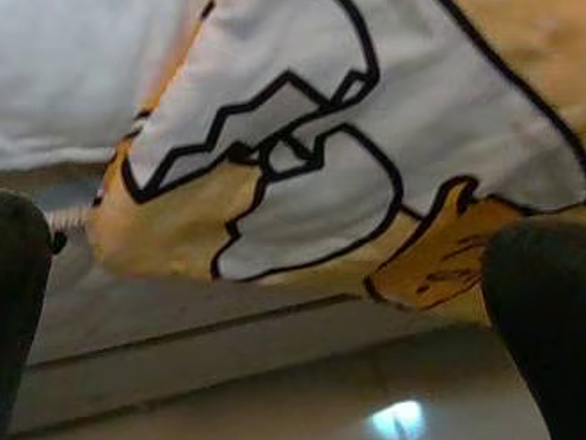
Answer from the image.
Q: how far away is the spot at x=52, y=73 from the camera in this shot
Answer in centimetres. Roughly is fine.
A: The camera is 31 cm from the spot at x=52, y=73.
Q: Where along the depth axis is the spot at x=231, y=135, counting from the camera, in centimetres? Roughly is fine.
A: It's 33 cm away.
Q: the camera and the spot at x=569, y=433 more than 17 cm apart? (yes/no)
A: No.
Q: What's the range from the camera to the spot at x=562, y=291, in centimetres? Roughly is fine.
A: Approximately 9 cm.
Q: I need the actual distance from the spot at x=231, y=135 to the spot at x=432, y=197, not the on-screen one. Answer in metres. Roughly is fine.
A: It comes to 0.13 m.
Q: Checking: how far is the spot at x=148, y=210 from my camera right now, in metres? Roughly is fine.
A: 0.33 m from the camera.
